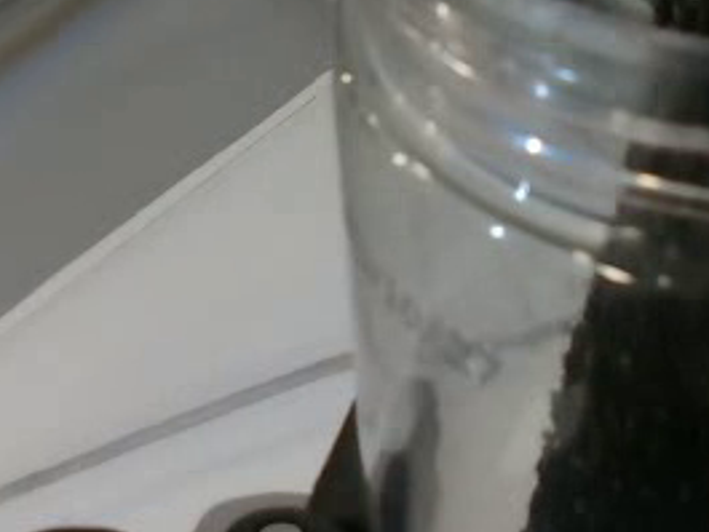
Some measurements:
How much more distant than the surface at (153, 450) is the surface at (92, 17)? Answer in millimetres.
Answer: Around 291 mm
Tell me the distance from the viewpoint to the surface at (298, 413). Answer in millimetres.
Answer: Around 715 mm
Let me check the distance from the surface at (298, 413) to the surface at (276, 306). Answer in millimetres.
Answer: Around 69 mm
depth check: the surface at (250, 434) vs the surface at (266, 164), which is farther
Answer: The surface at (266, 164)
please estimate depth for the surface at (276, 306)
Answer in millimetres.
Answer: Around 766 mm
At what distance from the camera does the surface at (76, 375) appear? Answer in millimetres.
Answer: Around 796 mm
